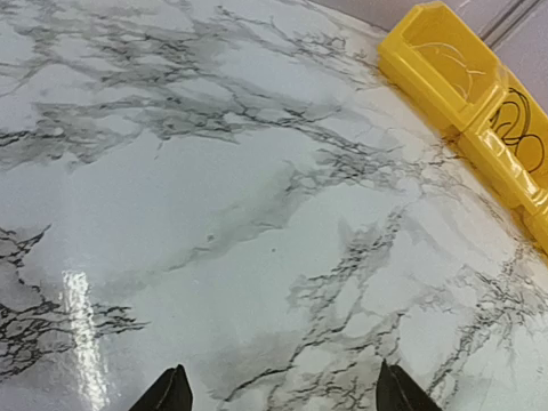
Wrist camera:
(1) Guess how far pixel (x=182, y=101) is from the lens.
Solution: About 22 cm
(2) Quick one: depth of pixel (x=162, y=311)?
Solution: About 15 cm
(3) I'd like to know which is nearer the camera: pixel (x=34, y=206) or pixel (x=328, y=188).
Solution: Pixel (x=34, y=206)
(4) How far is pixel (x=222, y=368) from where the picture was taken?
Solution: About 15 cm
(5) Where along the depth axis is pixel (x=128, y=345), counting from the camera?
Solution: About 14 cm
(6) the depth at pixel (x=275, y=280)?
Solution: About 19 cm
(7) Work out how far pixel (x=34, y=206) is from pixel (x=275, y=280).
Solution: About 12 cm
